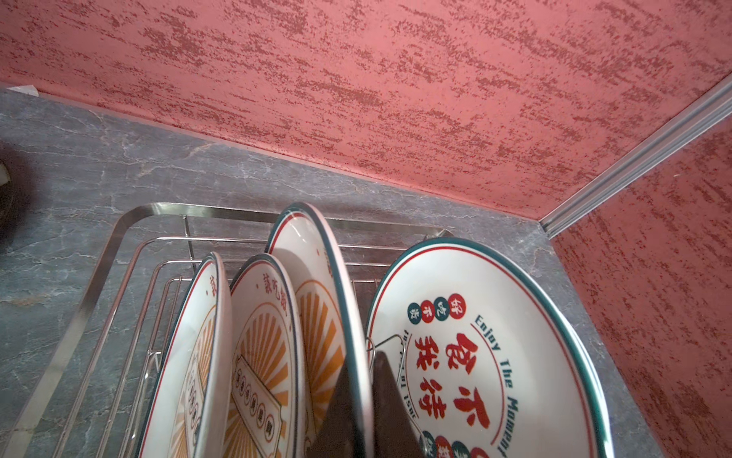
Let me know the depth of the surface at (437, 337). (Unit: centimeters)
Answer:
22
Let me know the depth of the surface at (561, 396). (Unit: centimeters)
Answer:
13
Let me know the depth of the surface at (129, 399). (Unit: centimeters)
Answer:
22
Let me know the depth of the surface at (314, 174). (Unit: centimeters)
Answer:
43
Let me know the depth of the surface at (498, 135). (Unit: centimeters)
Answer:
44
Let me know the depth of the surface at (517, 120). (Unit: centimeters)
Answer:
42
